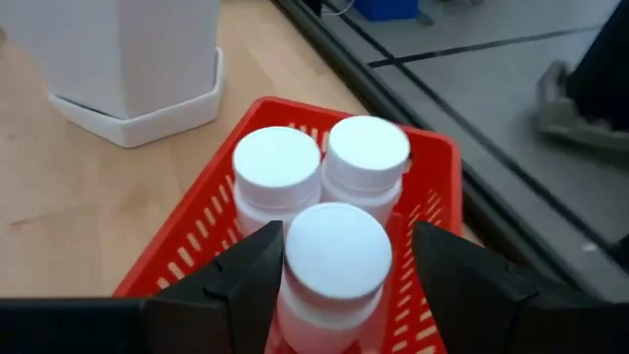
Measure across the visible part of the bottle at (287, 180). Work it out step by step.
Physical size ≈ 3.3 cm
Opposite edges: (235, 182), (319, 179)
Apparent size = √((319 - 235)² + (182 - 179)²) = 84 px
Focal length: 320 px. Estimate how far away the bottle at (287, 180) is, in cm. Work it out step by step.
Distance = focal length · physical size / apparent size = 320 · 3.3 / 84 = 12.6 cm
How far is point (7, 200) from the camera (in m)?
0.19
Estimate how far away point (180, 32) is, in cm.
18.7
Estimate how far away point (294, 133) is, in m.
0.14
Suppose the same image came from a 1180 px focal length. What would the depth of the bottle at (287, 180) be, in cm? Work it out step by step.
Distance = focal length · physical size / apparent size = 1180 · 3.3 / 84 = 46.4 cm
